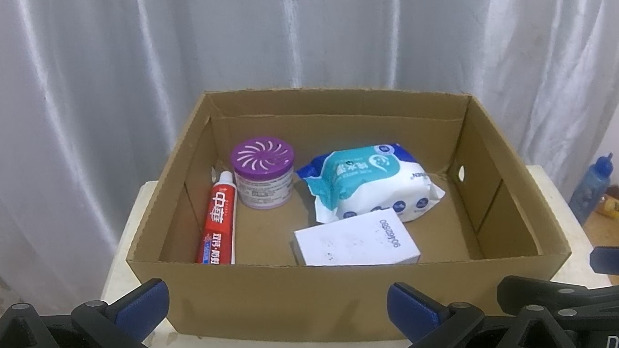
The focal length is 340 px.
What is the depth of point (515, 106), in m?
0.380
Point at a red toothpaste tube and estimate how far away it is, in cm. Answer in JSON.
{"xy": [217, 233], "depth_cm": 30.2}
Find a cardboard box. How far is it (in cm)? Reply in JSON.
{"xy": [493, 227], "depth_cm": 25.5}
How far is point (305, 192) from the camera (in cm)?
35.5
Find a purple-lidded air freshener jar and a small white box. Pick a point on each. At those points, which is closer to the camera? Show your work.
Purple-lidded air freshener jar: at (263, 161), depth ≈ 33.0 cm
Small white box: at (374, 237), depth ≈ 26.3 cm
Comparison: 26.3 < 33.0
Answer: small white box
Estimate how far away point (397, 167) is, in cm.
28.9
